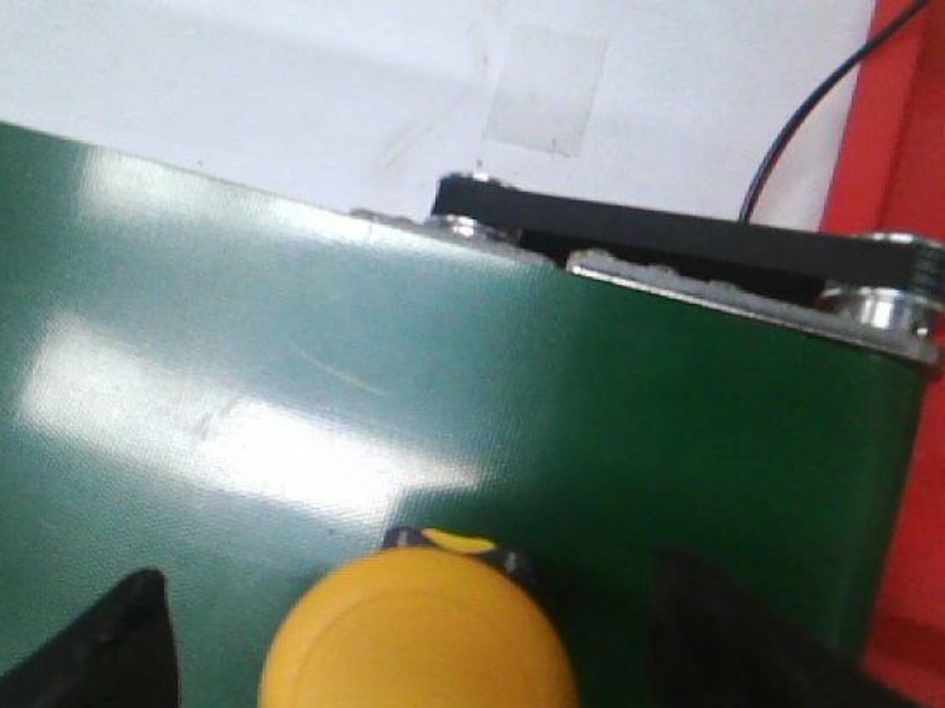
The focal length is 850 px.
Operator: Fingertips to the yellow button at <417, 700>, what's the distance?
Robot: Around 1.1 cm, I'd say.
